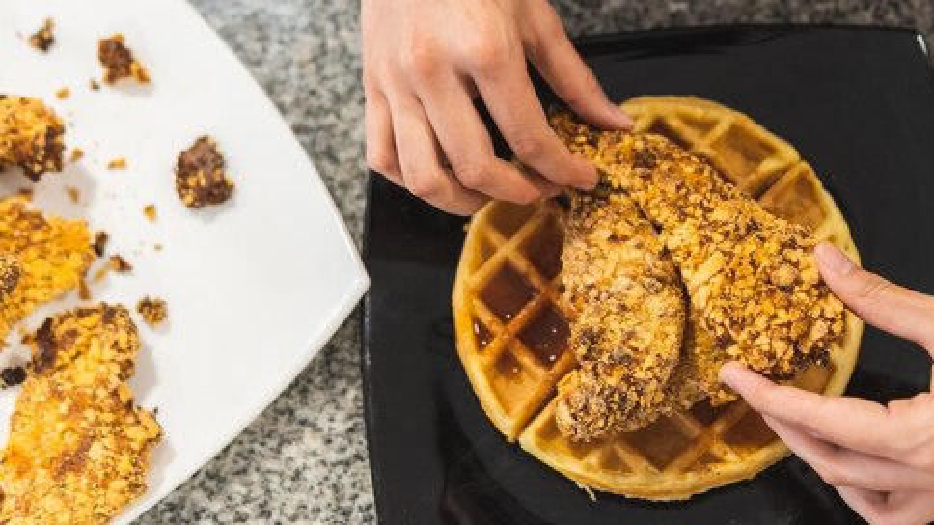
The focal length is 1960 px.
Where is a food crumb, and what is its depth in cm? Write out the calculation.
Pixel: (203, 174)
Endpoints: (199, 138), (205, 205)
Span in the image = sqrt((205 - 199)**2 + (205 - 138)**2) = 67 px
Real span ~ 3.1 cm
Distance from the camera = focal length * real span / span in the image = 1960 * 3.1 / 67 = 90.7 cm
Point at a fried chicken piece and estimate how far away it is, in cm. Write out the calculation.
Pixel: (724, 249)
Endpoints: (562, 114), (824, 361)
Span in the image = sqrt((824 - 562)**2 + (361 - 114)**2) = 360 px
Real span ~ 14.6 cm
Distance from the camera = focal length * real span / span in the image = 1960 * 14.6 / 360 = 79.5 cm
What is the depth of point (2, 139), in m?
0.878
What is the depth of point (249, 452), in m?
0.898
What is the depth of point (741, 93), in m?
0.896
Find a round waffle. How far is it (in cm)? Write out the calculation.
Pixel: (539, 321)
Endpoints: (516, 437), (790, 147)
Span in the image = sqrt((790 - 516)**2 + (437 - 147)**2) = 399 px
Real span ~ 17.4 cm
Distance from the camera = focal length * real span / span in the image = 1960 * 17.4 / 399 = 85.5 cm
